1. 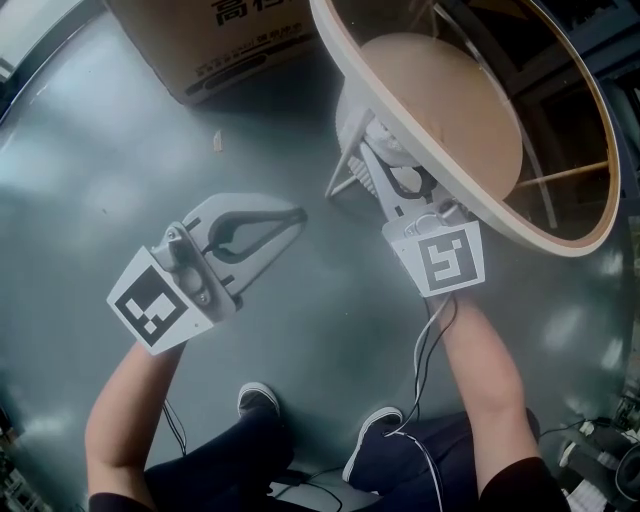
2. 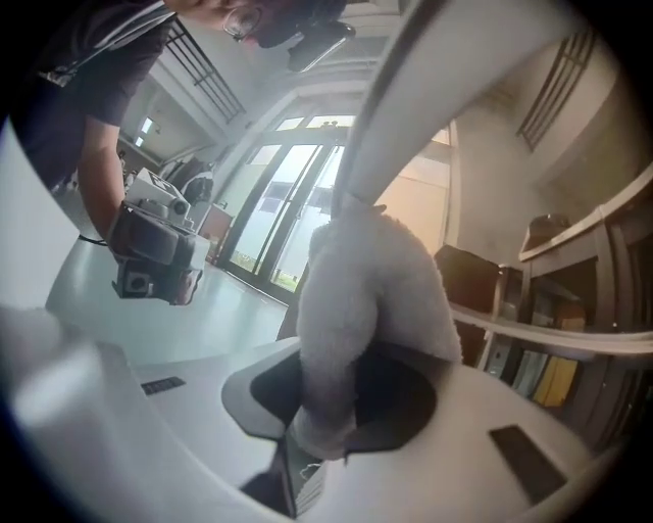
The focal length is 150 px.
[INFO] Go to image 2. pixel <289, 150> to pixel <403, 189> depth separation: 0.60 m
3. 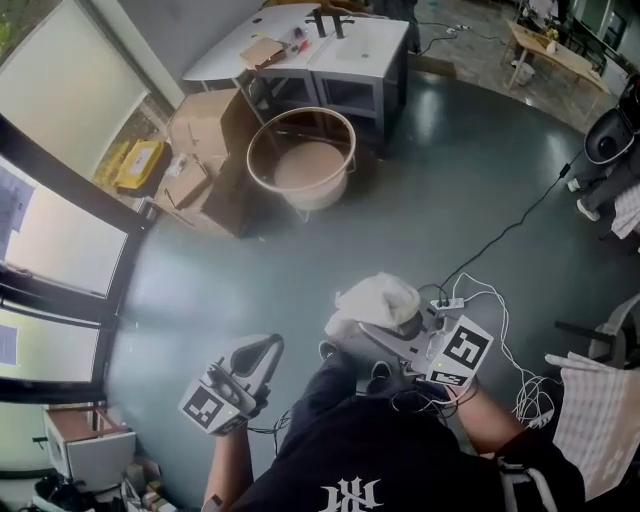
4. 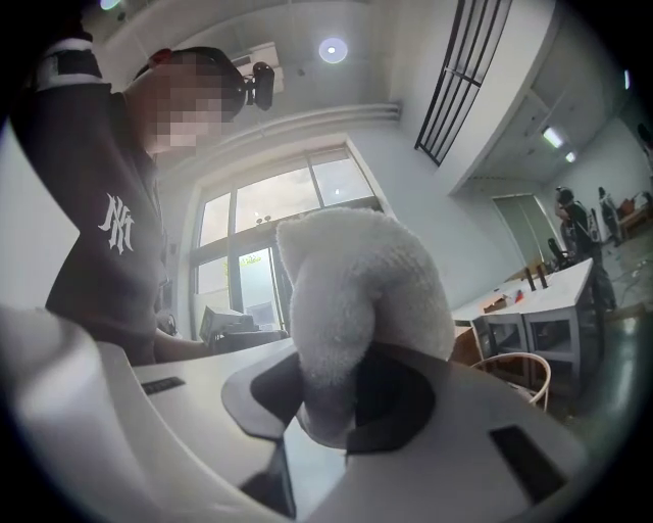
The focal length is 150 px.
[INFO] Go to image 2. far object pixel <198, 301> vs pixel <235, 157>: pixel <235, 157>
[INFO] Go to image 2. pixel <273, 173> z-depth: 2.24 m
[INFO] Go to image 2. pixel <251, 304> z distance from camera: 1.20 m
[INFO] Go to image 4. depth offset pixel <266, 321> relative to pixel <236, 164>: -0.71 m
